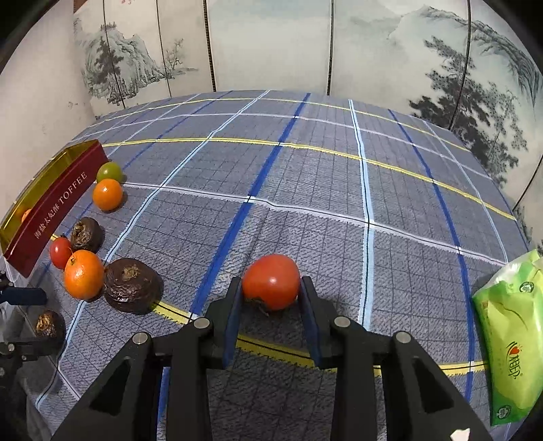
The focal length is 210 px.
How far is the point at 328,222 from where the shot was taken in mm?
161

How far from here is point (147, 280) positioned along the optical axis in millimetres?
113

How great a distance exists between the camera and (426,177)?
20.8cm

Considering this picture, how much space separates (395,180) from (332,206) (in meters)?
0.099

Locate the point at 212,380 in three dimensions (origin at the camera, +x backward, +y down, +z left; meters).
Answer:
(-0.090, 0.082, 0.031)

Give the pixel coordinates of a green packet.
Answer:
(509, 339)

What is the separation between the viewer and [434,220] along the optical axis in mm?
160

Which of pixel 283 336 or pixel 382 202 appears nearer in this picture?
pixel 283 336

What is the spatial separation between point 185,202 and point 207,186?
0.029m

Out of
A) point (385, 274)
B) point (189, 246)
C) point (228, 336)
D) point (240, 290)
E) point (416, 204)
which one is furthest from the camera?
point (416, 204)

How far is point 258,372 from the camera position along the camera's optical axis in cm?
9.4

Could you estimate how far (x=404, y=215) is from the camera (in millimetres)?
165

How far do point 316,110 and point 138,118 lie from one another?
440 millimetres

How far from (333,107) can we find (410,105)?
444mm

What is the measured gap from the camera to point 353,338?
0.216 feet

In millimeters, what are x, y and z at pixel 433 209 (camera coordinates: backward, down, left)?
(-171, -23, -173)

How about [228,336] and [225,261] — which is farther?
[225,261]

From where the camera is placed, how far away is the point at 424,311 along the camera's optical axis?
0.355 feet
